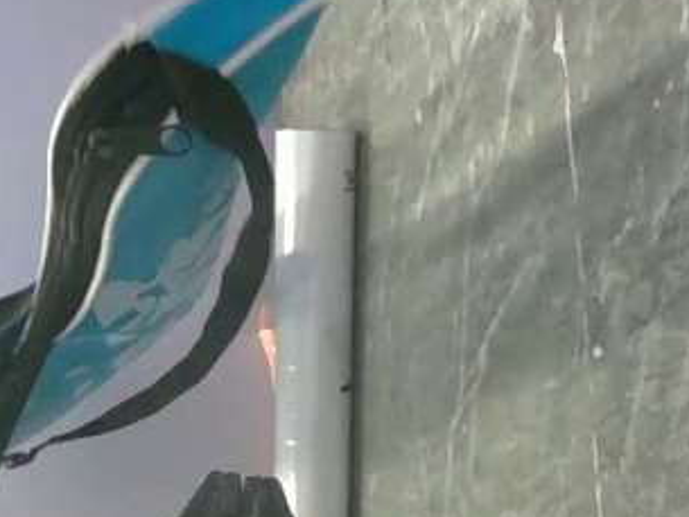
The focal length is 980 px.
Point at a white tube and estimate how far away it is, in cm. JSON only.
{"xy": [315, 265], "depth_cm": 80.9}
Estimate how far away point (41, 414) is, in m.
0.454
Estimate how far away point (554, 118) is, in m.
0.513
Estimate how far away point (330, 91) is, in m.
0.852
